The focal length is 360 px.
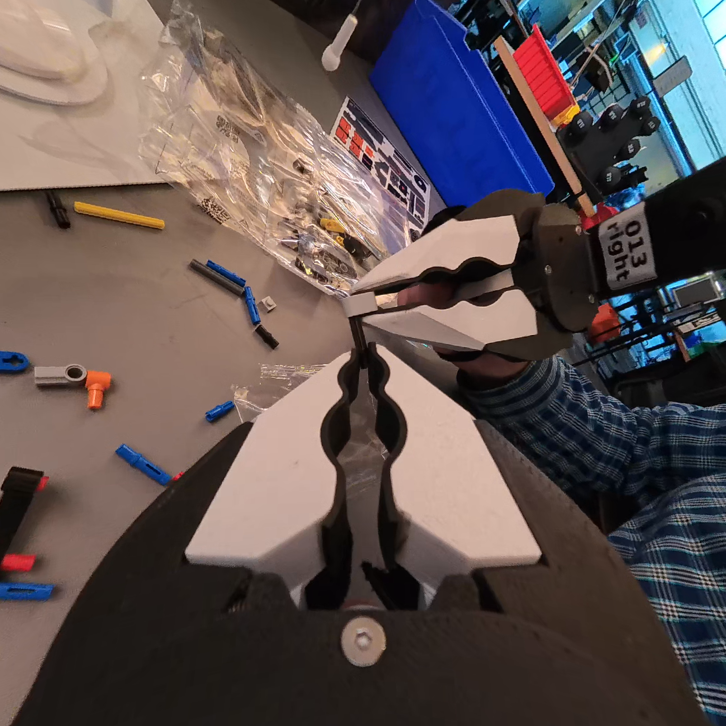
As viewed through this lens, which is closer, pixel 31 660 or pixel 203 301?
pixel 31 660

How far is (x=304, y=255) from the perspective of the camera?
278 mm

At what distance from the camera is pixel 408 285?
165 millimetres

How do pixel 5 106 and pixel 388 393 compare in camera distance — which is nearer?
pixel 388 393

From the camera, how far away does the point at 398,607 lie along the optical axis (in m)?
0.203

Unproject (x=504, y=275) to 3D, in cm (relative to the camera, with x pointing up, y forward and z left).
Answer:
(5.0, 21.4, -8.2)

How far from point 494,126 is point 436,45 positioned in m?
0.114

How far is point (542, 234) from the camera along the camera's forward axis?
200 millimetres

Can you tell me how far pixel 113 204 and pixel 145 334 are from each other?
74mm

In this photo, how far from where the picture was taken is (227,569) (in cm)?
6.0

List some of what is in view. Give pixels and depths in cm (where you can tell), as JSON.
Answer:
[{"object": "blue-and-white plaid sleeve", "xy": [664, 481]}, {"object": "silver hex screw", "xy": [363, 642], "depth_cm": 4.9}]

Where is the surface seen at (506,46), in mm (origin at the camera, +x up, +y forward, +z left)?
(1163, 1432, -531)

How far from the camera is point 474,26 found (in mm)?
3922

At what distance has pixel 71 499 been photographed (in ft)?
0.443

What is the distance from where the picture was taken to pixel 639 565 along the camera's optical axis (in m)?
0.223

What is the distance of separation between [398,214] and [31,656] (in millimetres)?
430

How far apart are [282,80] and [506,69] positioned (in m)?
1.641
